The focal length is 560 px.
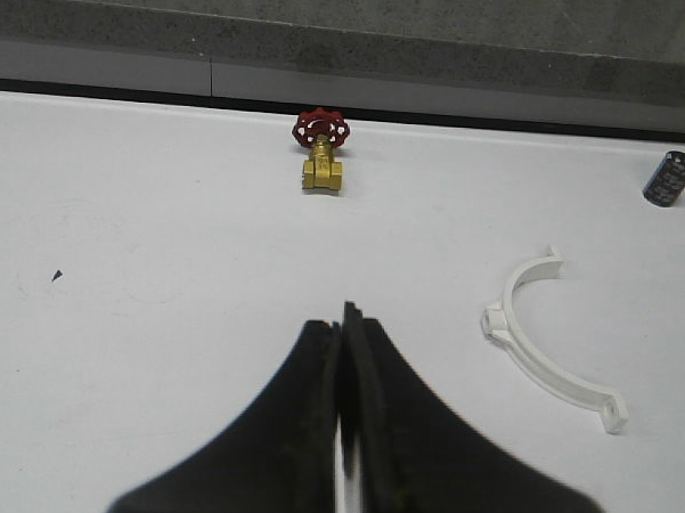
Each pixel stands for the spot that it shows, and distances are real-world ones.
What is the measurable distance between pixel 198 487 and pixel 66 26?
21.22 inches

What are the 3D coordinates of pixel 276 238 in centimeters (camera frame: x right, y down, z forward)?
(-5.3, -1.4, 44.5)

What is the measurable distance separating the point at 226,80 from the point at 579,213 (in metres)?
0.360

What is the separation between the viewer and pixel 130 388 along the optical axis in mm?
341

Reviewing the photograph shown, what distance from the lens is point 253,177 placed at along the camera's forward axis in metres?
0.495

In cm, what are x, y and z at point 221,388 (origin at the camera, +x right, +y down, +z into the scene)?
(-7.4, 8.1, 34.9)

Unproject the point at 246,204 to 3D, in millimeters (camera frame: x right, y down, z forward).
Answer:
(-81, -44, 468)

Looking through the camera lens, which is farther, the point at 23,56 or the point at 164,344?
the point at 23,56

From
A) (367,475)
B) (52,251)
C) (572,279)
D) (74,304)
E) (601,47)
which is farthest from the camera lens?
(601,47)

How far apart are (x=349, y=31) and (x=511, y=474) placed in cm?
49.7

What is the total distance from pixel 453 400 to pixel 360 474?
0.293 m

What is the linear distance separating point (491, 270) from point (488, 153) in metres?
0.166

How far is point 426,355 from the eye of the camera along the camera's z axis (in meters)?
0.386

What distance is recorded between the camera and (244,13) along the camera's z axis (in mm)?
498

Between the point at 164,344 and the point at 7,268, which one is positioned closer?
the point at 164,344

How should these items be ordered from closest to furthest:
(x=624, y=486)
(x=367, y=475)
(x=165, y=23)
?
(x=367, y=475) → (x=624, y=486) → (x=165, y=23)

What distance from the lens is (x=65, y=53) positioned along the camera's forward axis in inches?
20.32

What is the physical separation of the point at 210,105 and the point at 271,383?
1.707ft

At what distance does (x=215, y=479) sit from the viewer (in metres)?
0.065

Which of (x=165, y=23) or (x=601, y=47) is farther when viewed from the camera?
(x=601, y=47)

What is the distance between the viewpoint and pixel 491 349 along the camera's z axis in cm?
39.6

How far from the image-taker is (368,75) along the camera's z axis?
0.546m

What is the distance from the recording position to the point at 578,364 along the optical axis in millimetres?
397
